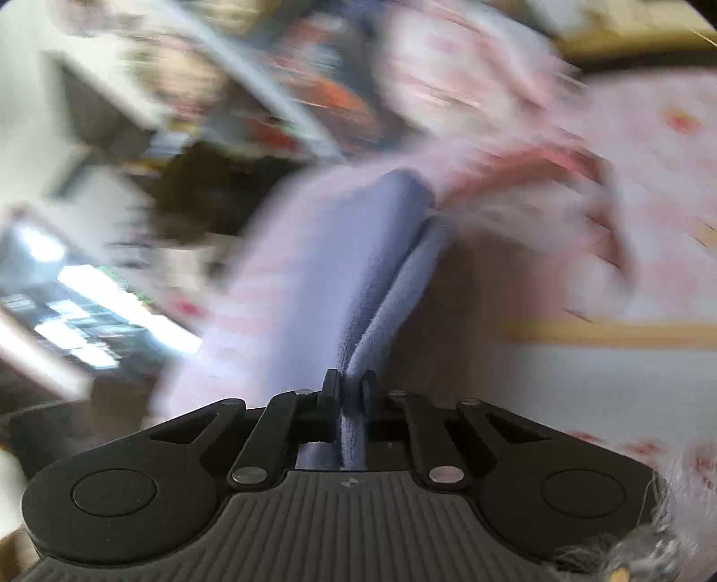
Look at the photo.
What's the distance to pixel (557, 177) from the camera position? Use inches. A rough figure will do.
6 in
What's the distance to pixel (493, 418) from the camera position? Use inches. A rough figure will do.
3 in
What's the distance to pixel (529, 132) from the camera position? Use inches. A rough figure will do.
7 in
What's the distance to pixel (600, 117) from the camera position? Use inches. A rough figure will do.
5 in
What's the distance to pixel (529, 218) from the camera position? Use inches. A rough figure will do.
6 in
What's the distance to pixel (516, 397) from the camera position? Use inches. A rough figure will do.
5 in
